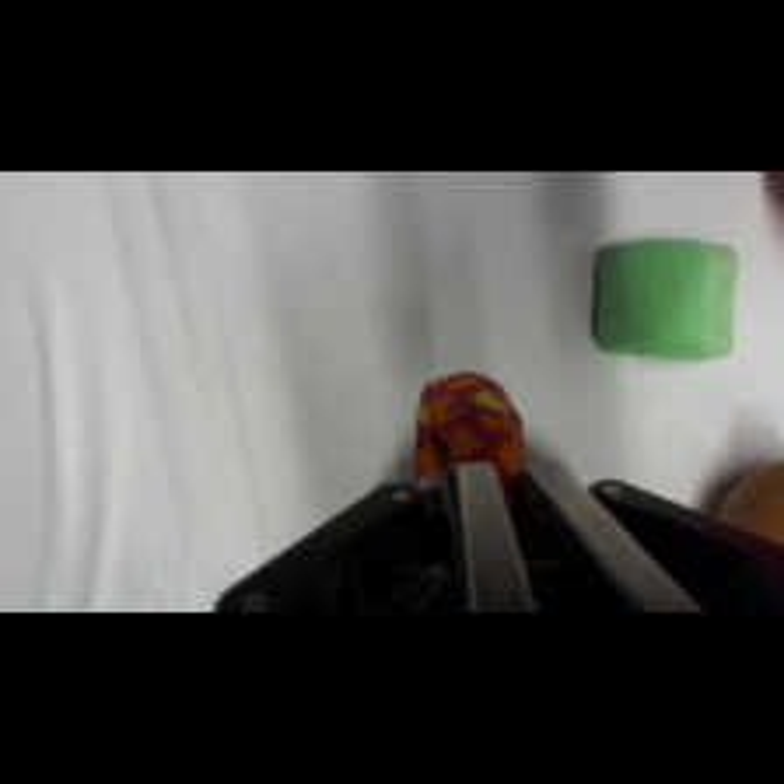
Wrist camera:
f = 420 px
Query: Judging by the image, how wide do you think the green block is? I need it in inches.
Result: approx. 3.9 inches
